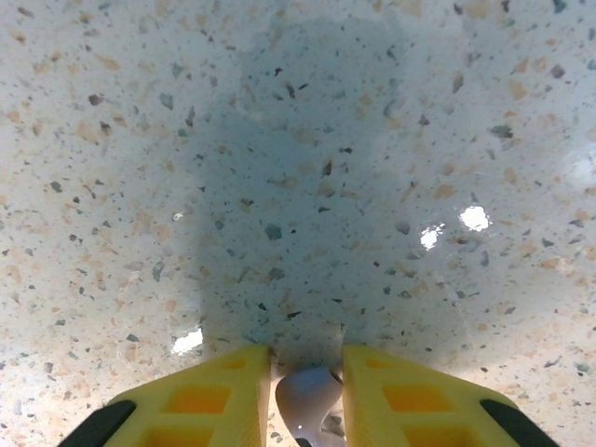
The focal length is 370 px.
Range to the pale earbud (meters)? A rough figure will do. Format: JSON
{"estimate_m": 0.09}

